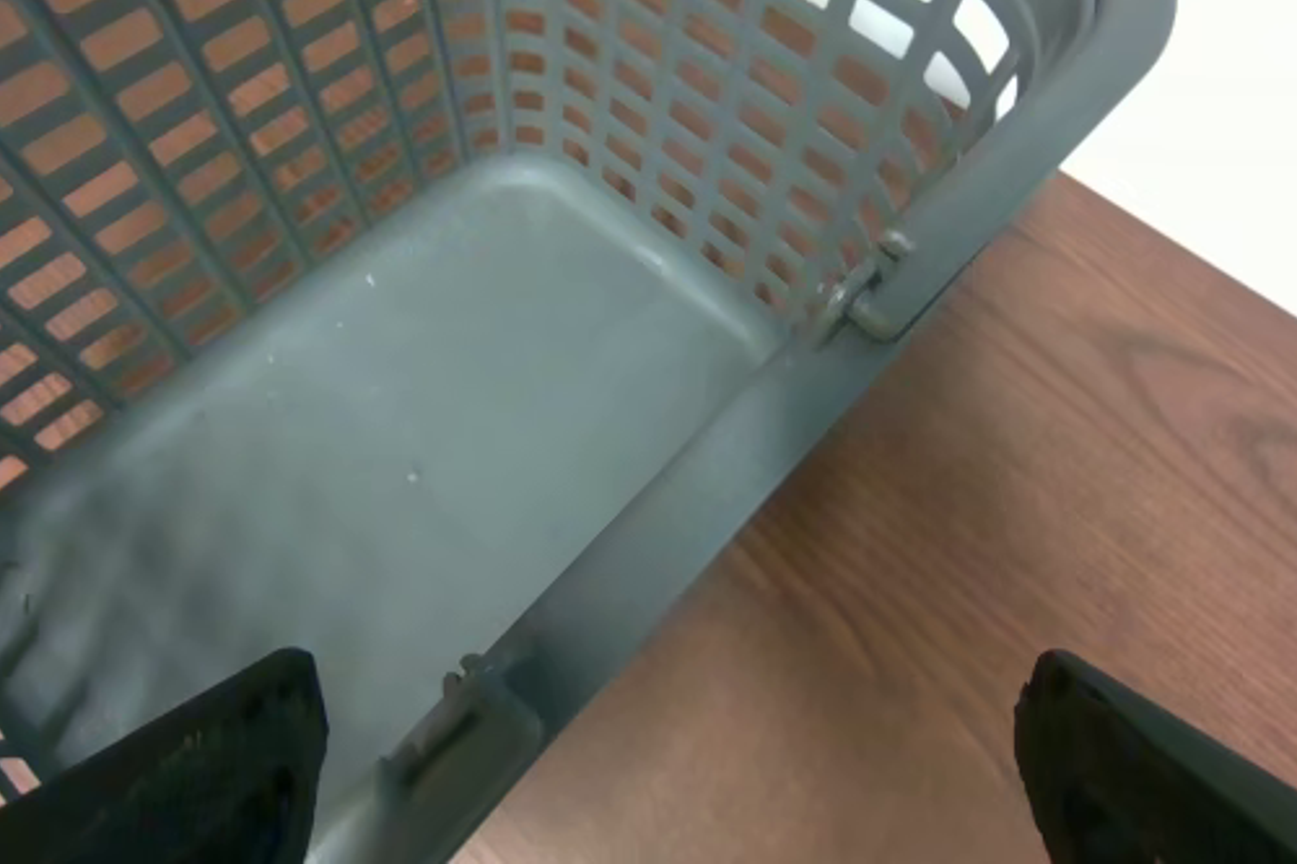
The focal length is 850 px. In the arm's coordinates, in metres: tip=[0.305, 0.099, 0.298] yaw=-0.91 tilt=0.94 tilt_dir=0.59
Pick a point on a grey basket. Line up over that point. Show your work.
Grey basket: at (608, 268)
Spot straight below the gripper: (594, 799)
Error right in the image ≈ -0.006 m
Error up in the image ≈ 0.262 m
Image right, in the arm's axes = (cos(yaw), sin(yaw)) = (cos(-0.91), sin(-0.91)) = (0.614, -0.790)
Image up, in the arm's axes = (-sin(yaw), cos(yaw)) = (0.790, 0.614)
Move = error right * image right + error up * image up = -0.006 * (0.614, -0.790) + 0.262 * (0.790, 0.614) = (0.203, 0.166) m
New position = tip + move = (0.305, 0.099) + (0.203, 0.166) = (0.508, 0.265) m
Distance to move = sqrt(0.203^2 + 0.166^2) = 0.262 m
Already lined up (within 0.02 m)? 0.262 >= 0.02, so no
